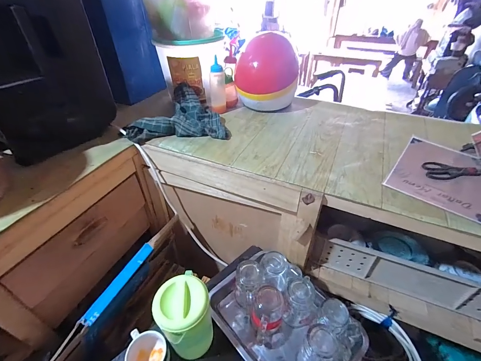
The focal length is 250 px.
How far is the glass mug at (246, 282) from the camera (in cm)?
65.5
